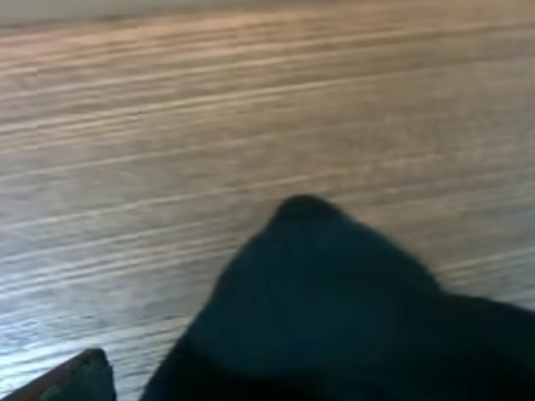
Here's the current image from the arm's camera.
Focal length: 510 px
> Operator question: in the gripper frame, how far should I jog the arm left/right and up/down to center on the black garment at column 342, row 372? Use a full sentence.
Move the gripper 2 mm to the right and 25 mm down.
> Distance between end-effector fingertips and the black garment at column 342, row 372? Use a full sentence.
The black garment at column 342, row 372 sits 36 mm from the gripper's fingertips.
